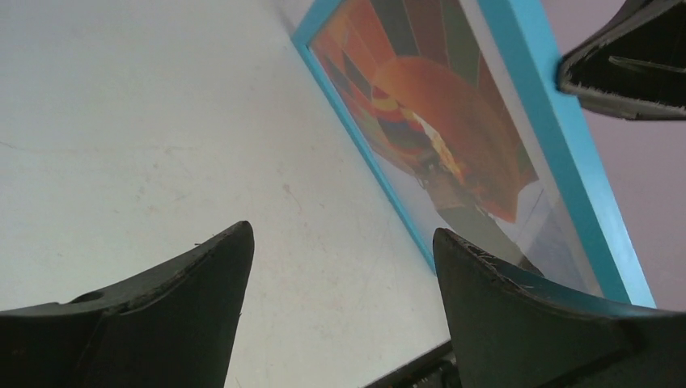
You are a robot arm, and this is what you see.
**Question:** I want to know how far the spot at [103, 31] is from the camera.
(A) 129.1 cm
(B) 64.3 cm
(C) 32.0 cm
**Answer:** C

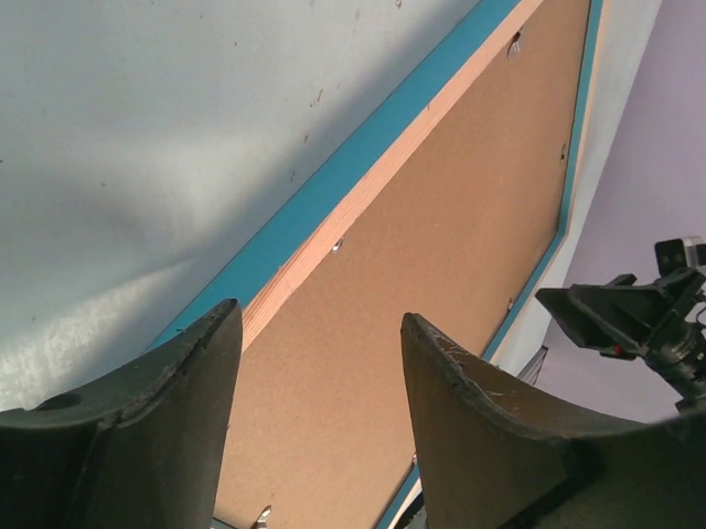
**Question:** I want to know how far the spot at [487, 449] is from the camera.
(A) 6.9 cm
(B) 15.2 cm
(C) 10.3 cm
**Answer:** A

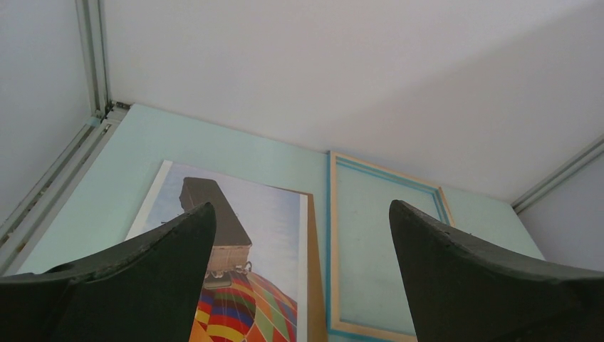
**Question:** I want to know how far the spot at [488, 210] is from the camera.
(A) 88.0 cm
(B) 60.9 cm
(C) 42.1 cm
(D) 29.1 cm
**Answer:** A

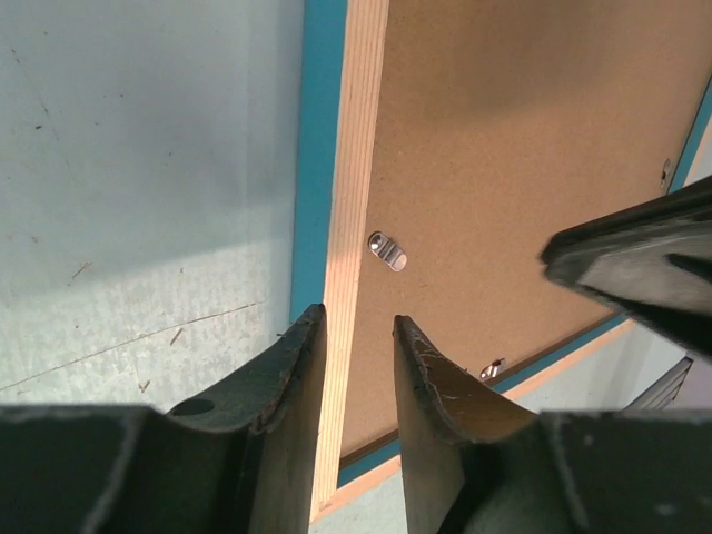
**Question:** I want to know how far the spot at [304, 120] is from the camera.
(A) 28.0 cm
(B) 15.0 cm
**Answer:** B

